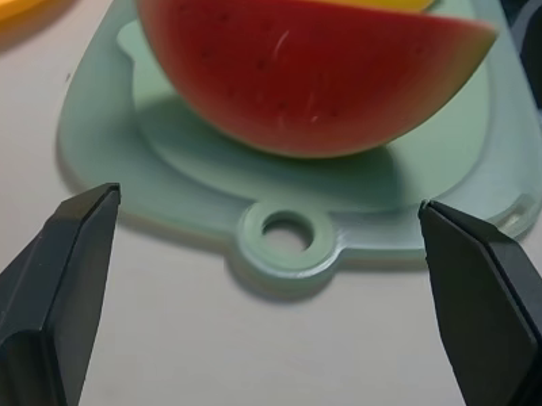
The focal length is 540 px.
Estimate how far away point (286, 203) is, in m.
0.212
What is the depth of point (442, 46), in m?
0.182
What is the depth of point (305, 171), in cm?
22.4
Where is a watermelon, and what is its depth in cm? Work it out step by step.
Location: (302, 79)
Endpoints: (154, 54), (449, 99)
Apparent size = √((449 - 154)² + (99 - 54)²) = 298 px
Real size ≈ 11.6 cm
Depth = focal length × real size / apparent size = 540 × 11.6 / 298 = 21.0 cm
